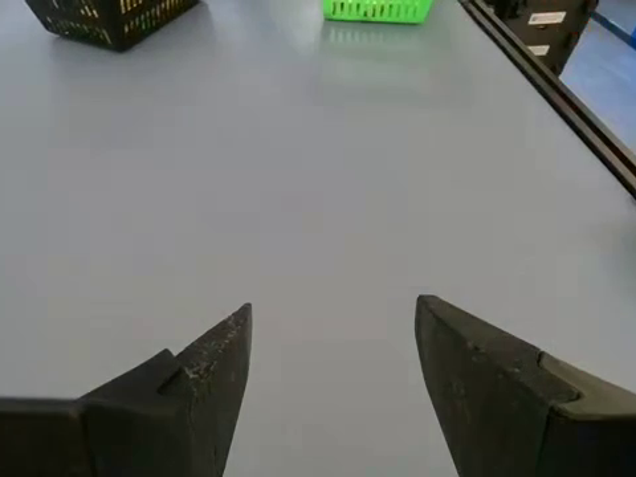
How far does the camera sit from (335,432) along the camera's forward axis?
16.4 centimetres

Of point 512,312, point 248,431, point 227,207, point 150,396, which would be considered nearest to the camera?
point 150,396

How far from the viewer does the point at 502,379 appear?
0.068 metres

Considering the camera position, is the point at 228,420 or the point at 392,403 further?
the point at 392,403

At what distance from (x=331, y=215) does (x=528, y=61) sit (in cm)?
24.4

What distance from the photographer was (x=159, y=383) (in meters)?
0.062

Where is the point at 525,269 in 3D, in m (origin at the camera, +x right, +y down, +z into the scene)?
(0.103, 0.016, 0.221)

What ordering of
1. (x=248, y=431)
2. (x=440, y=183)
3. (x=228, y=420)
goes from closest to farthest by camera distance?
(x=228, y=420) < (x=248, y=431) < (x=440, y=183)

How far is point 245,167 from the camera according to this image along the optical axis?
0.260 meters

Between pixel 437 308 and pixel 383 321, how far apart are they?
0.334ft

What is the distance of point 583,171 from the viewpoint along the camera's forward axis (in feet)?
0.900

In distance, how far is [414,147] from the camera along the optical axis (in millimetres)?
280

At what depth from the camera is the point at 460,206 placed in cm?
24.7

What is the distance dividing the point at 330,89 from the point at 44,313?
23.9 cm

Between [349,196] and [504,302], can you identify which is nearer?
[504,302]

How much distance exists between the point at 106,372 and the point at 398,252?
0.482 ft

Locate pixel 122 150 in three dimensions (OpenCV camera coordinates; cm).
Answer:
(-12.5, -5.7, 26.6)

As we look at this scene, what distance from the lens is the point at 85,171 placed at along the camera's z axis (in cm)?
25.1

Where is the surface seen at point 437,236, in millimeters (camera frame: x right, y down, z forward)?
(63, -1, 232)

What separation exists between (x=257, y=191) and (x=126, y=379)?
0.624 ft

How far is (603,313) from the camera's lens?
207 millimetres

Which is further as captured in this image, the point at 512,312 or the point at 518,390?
the point at 512,312

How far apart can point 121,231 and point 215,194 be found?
5.5 centimetres
